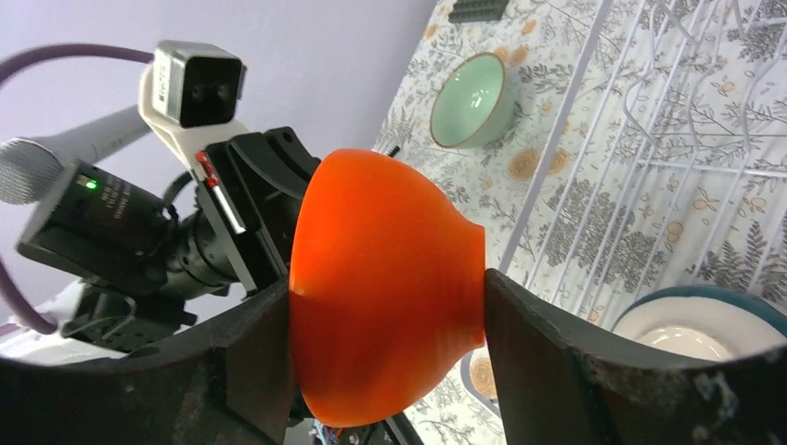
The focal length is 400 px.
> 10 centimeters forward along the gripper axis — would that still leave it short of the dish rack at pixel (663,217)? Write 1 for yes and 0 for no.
1
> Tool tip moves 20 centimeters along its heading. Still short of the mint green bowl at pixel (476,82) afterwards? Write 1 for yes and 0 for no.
1
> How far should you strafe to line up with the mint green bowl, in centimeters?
right by 10.0 centimeters
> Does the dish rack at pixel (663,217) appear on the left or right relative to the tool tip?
right
